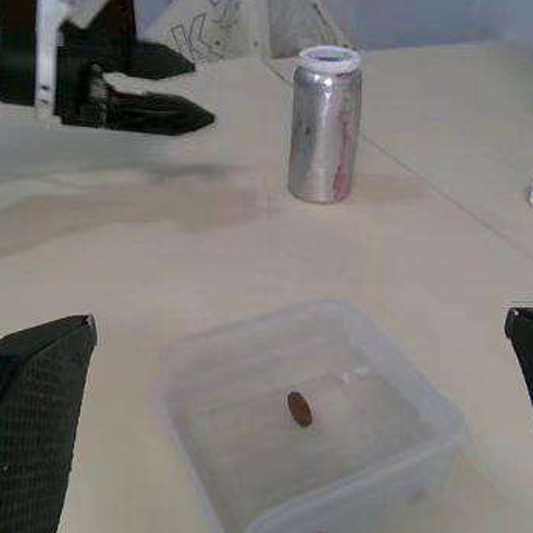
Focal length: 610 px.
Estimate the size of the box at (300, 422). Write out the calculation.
Actual span ≈ 12.4 cm
Edges: (194, 478), (410, 365)
Span in pixels = √((410 - 194)² + (478 - 365)²) = 244 px
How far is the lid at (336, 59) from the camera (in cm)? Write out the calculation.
Actual span ≈ 4.3 cm
Edges: (300, 59), (359, 59)
Span in pixels = 359 - 300 = 59 px
Distance = focal length · actual span / span in pixels = 610 · 4.3 / 59 = 44.5 cm
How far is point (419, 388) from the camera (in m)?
0.307
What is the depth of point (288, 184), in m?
0.519
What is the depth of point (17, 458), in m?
0.070
